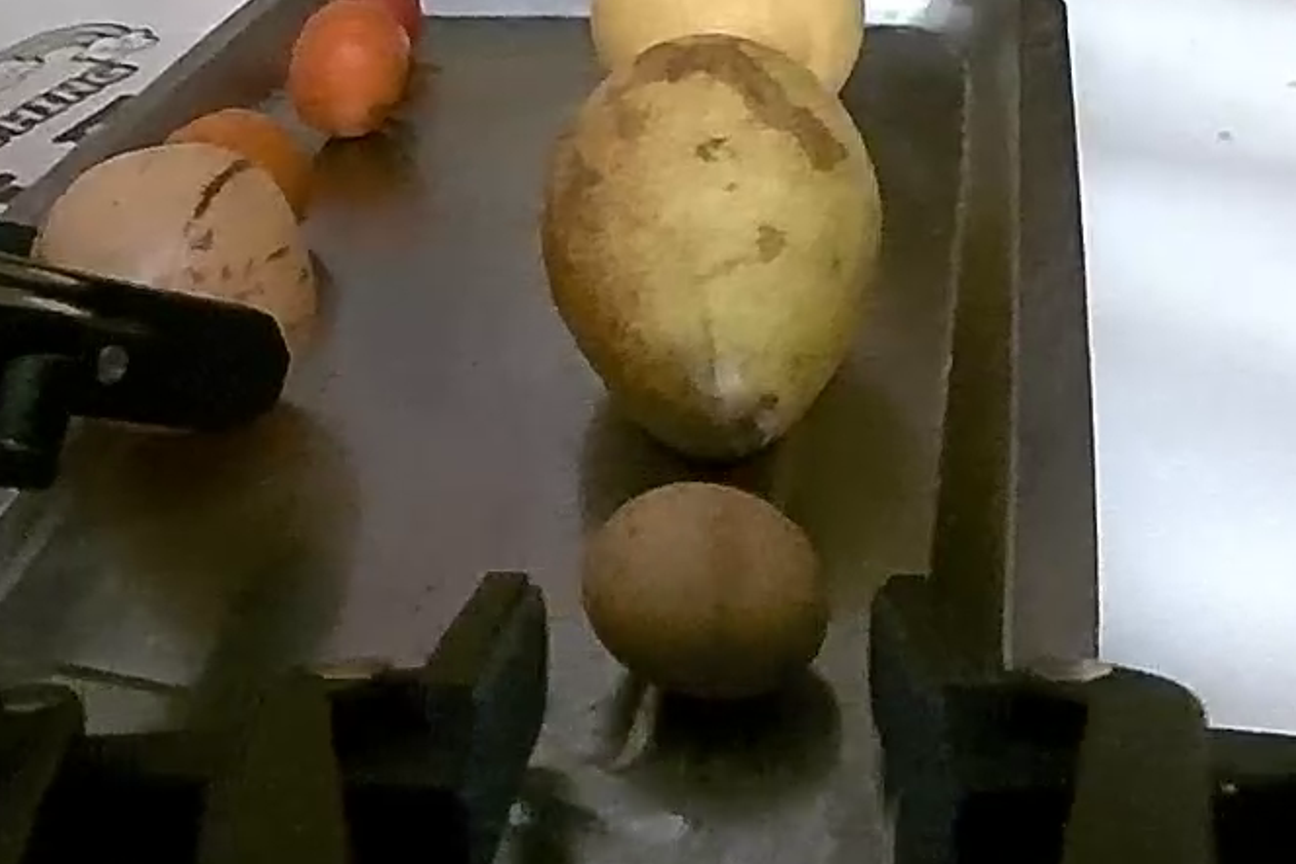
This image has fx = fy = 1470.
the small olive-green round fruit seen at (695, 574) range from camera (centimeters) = 16.6
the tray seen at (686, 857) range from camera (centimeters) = 15.5
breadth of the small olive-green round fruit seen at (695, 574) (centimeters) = 2.8
